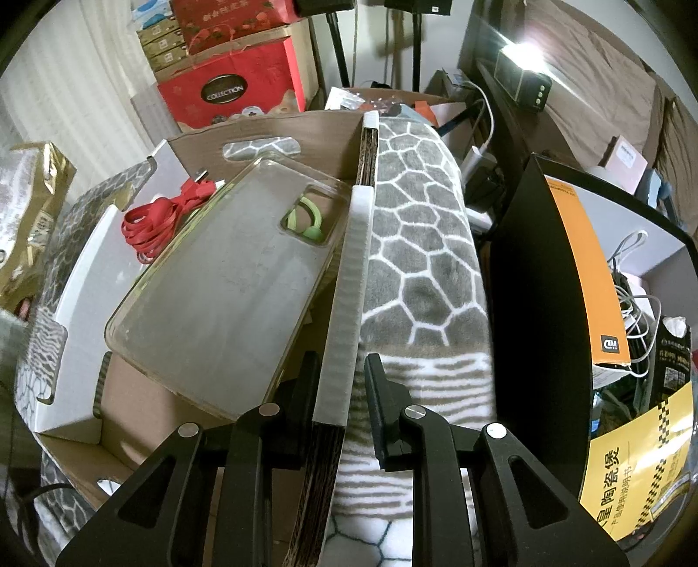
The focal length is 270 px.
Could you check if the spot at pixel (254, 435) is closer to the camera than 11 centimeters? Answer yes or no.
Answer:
yes
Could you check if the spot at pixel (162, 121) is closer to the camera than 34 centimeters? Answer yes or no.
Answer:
no
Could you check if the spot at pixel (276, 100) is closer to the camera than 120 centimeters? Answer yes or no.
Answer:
yes
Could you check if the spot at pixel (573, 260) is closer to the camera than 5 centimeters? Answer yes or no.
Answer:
no
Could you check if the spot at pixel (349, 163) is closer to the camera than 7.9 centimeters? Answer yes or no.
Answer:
no
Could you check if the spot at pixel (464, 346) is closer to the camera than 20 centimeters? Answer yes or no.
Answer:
yes
